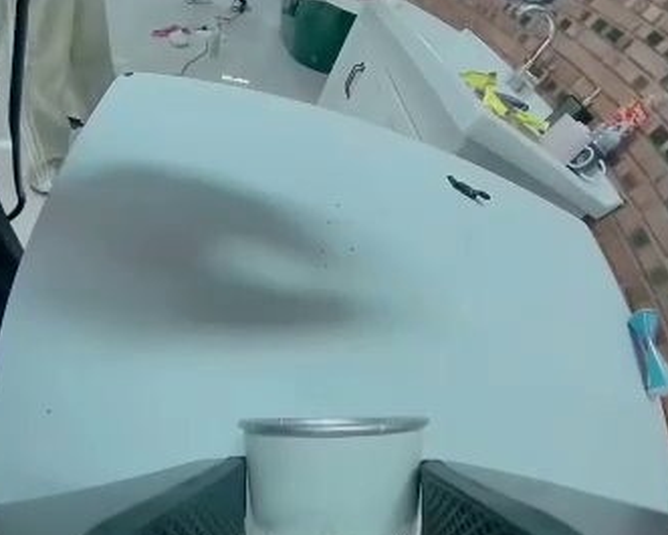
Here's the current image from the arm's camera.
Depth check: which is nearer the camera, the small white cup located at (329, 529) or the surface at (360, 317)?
small white cup located at (329, 529)
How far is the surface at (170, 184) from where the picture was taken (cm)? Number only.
18.5
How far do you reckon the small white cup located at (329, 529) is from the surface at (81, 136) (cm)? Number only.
27.8
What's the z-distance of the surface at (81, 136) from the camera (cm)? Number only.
17.9
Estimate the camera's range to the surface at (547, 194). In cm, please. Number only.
56.3
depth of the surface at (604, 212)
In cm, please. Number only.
59.9
